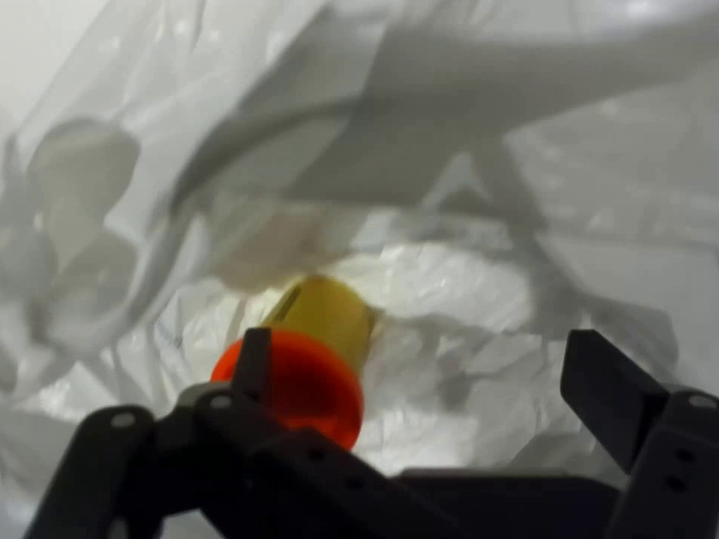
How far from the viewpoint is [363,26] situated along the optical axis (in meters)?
0.161

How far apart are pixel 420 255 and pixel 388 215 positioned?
0.018 m

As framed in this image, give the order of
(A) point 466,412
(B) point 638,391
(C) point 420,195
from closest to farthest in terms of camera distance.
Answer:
(B) point 638,391
(C) point 420,195
(A) point 466,412

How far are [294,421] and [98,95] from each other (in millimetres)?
137

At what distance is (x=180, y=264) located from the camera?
0.690ft

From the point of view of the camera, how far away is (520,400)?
8.34 inches

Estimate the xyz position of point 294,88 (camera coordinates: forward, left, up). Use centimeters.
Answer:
(17.4, 2.1, 5.8)

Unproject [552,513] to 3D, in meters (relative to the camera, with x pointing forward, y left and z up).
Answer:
(0.089, -0.030, -0.039)

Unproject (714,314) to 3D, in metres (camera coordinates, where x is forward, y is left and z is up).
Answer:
(0.184, -0.112, -0.014)

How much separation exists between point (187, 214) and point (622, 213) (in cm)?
14.6

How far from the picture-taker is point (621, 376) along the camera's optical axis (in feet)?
0.442

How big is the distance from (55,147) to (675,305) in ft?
0.744

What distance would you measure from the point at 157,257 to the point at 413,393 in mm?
114

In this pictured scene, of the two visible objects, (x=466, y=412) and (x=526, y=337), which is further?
(x=466, y=412)

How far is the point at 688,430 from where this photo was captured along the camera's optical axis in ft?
0.352

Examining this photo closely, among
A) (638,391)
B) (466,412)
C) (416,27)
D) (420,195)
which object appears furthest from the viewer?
(466,412)

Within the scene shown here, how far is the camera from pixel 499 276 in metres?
0.187

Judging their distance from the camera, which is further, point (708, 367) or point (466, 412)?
point (466, 412)

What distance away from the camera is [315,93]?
174mm

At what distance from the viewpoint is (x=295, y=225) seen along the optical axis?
199mm

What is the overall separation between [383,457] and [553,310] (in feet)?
0.345

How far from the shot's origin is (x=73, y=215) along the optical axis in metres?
0.208

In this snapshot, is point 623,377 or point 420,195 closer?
point 623,377
